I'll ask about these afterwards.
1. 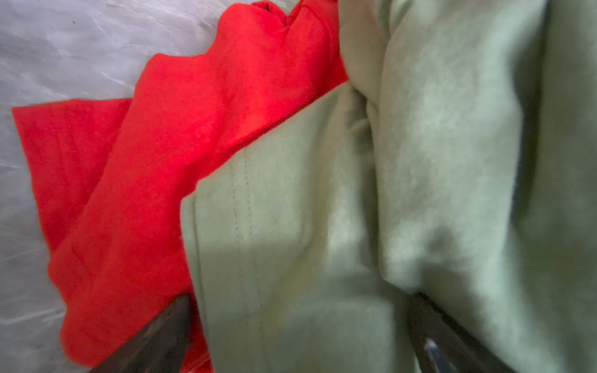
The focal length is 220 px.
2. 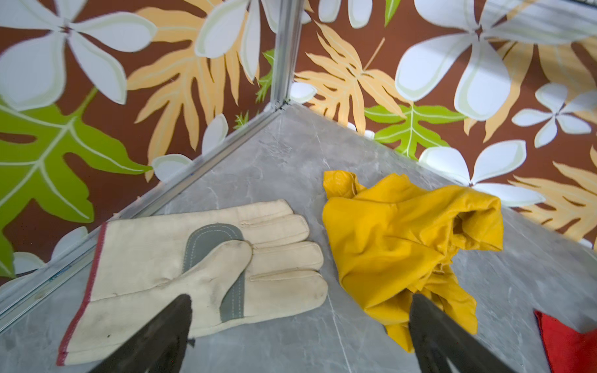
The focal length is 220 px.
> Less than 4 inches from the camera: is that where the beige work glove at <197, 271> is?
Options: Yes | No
No
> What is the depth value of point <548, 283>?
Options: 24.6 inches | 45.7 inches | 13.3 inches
13.3 inches
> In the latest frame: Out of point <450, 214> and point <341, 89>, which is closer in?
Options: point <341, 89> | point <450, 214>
point <450, 214>
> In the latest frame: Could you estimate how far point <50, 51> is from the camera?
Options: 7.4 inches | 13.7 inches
7.4 inches
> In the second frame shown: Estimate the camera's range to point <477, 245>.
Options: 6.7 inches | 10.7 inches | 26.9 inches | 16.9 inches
10.7 inches
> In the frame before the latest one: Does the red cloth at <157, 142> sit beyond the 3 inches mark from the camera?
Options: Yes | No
Yes
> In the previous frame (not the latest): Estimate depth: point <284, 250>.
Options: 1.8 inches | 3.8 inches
3.8 inches
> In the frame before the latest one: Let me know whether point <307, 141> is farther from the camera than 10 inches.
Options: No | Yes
No
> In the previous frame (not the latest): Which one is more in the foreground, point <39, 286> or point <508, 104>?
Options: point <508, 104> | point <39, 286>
point <508, 104>
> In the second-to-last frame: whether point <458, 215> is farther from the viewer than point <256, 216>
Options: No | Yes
No
